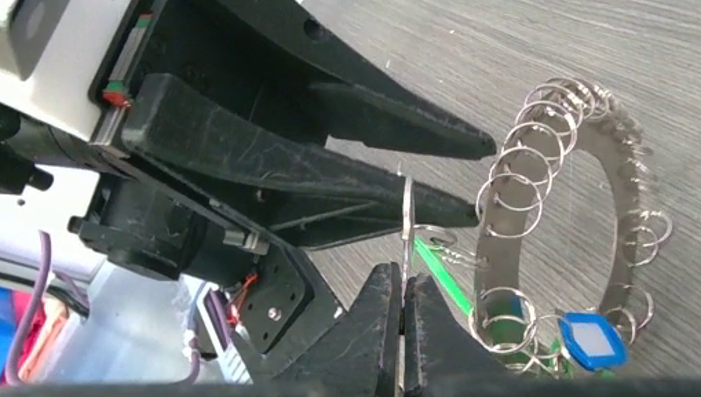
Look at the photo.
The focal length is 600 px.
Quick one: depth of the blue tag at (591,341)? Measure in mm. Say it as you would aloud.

two hundred four millimetres

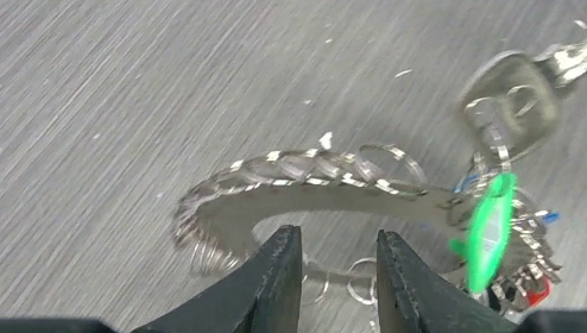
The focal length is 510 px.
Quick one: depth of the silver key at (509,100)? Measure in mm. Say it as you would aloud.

one hundred five millimetres

